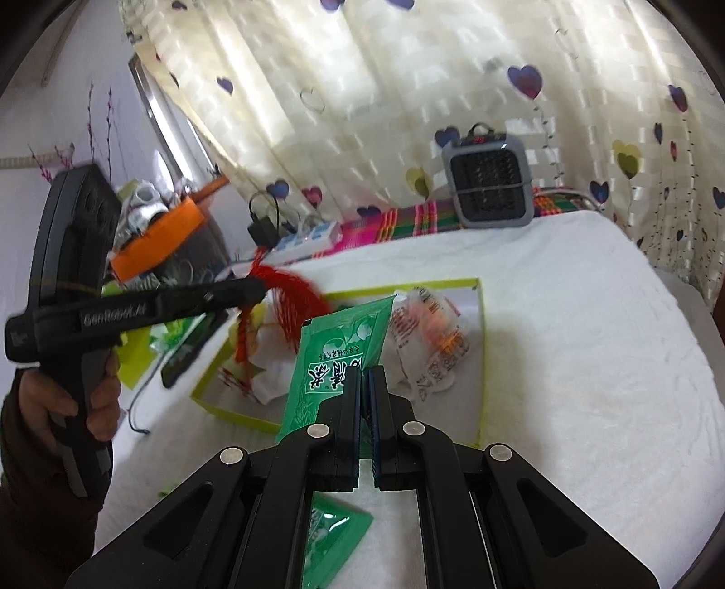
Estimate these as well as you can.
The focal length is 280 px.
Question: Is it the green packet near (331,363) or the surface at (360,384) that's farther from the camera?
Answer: the green packet near (331,363)

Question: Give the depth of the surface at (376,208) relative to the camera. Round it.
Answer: 54 centimetres

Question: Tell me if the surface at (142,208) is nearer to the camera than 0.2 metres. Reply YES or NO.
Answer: NO

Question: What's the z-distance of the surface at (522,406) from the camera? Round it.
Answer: 16 centimetres

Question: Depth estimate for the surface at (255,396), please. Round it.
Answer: 23 centimetres

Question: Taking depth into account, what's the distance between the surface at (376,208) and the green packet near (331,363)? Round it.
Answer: 46 centimetres

